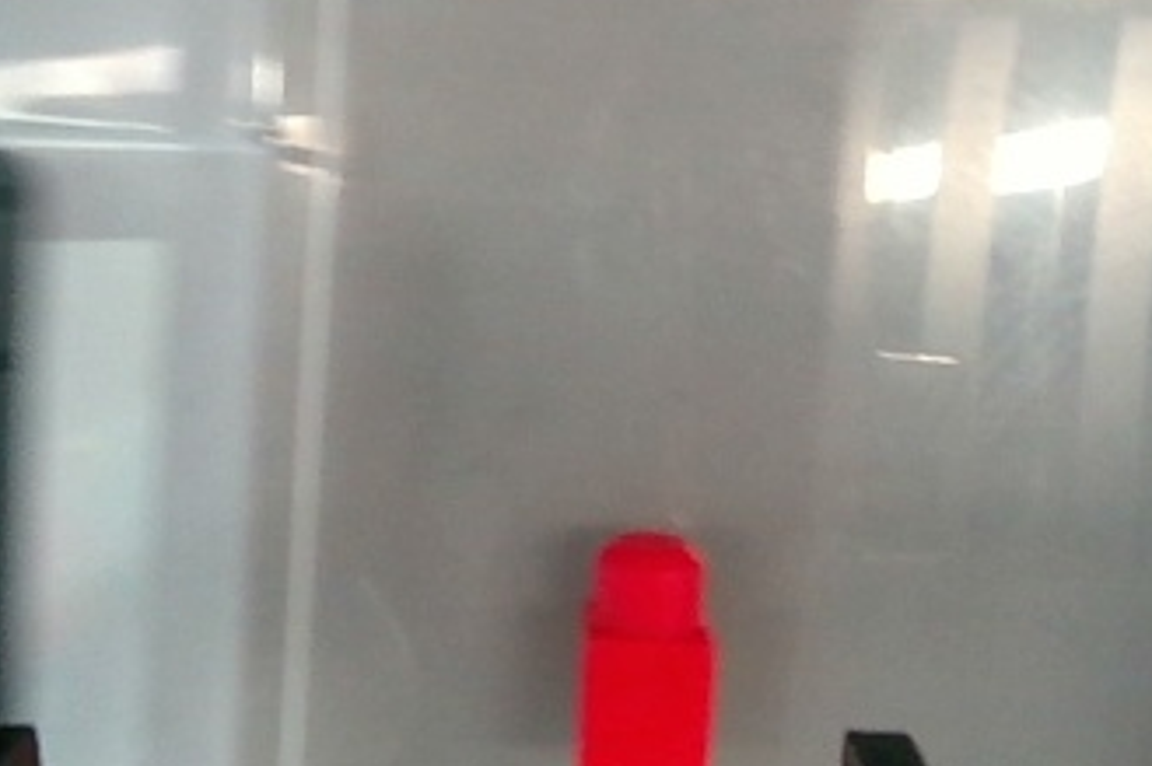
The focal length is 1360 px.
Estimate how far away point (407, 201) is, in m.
0.346
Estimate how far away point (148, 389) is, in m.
0.287
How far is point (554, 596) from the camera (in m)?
0.353
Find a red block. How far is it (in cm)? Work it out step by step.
Pixel: (649, 652)
Endpoints: (583, 662), (712, 662)
Apparent size = 712 - 583 = 129 px
Actual size ≈ 3.0 cm
Depth = focal length × actual size / apparent size = 1360 × 3.0 / 129 = 31.6 cm
